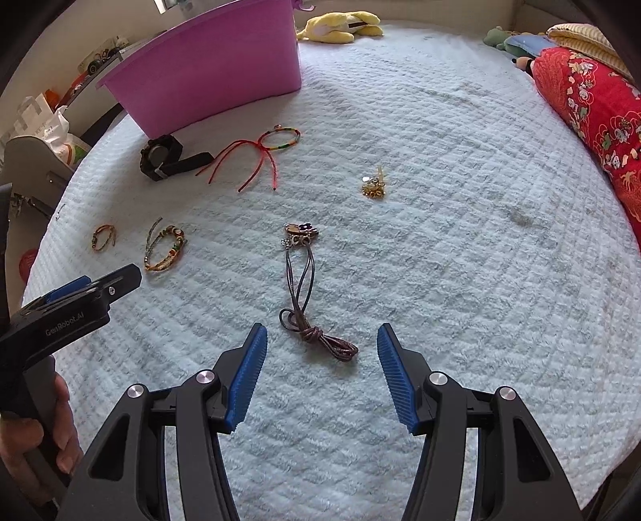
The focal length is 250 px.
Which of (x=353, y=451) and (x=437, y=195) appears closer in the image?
(x=353, y=451)

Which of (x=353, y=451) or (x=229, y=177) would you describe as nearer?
(x=353, y=451)

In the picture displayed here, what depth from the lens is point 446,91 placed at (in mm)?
273

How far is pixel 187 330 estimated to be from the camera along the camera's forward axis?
16.7 centimetres

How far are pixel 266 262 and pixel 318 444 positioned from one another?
0.431 ft

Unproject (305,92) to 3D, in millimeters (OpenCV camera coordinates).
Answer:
(-24, -279, 305)

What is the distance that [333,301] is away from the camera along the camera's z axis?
161 millimetres

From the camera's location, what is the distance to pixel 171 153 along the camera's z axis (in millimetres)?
262

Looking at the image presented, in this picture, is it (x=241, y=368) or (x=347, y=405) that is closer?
(x=241, y=368)

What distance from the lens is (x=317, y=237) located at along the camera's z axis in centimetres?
18.3

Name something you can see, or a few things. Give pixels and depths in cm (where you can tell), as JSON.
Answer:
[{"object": "charm", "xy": [302, 230], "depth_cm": 18.5}, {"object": "red patterned pillow", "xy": [592, 112]}]

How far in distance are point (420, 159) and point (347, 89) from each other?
0.624ft

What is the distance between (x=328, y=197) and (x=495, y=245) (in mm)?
143

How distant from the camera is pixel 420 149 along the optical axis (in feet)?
0.698

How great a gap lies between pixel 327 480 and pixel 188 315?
0.510ft

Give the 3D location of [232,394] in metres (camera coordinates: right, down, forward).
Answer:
(-0.030, 0.041, 0.073)

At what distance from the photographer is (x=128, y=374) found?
0.516 feet

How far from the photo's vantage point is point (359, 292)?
0.527 ft
